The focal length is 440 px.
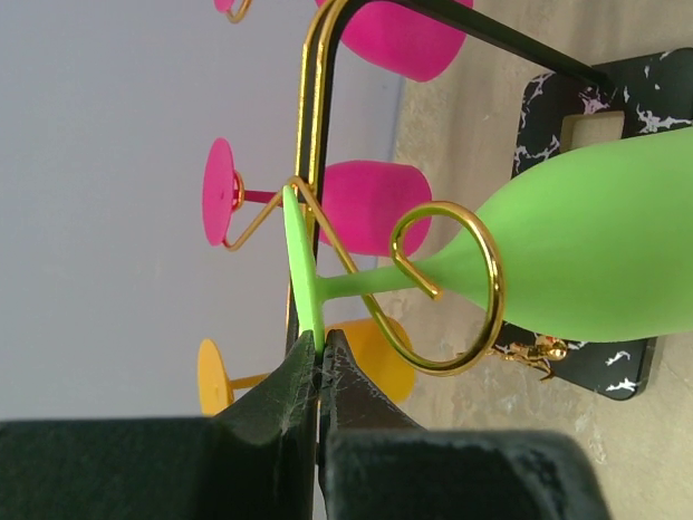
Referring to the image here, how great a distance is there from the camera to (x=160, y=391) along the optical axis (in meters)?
0.516

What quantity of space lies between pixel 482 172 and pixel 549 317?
337mm

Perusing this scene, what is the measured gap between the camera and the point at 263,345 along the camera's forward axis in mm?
575

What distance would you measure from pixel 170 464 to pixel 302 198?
182 mm

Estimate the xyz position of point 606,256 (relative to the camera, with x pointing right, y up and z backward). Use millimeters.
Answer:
(88, 1, -145)

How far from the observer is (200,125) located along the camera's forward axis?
480mm

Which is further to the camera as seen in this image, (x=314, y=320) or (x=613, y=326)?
(x=613, y=326)

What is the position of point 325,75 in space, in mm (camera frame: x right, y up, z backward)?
(-10, 86, -202)

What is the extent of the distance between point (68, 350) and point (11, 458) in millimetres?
511

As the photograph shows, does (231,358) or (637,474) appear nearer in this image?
(637,474)

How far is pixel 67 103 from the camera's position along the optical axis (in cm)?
41.2

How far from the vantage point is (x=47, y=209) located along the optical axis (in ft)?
1.380

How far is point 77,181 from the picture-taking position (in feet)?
1.409

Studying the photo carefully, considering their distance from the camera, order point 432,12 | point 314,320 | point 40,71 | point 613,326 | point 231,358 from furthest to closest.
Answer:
1. point 231,358
2. point 40,71
3. point 432,12
4. point 613,326
5. point 314,320

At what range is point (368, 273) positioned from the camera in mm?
155

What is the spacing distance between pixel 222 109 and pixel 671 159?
0.441 meters

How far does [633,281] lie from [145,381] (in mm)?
508

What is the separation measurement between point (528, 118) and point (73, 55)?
0.430 meters

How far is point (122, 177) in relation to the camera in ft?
1.476

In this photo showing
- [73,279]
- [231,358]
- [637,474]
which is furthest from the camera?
[231,358]

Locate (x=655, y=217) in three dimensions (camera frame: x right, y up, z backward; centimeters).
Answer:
(10.5, 1.5, -14.5)

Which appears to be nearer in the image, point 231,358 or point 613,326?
point 613,326

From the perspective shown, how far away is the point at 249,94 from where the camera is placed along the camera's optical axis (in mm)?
501
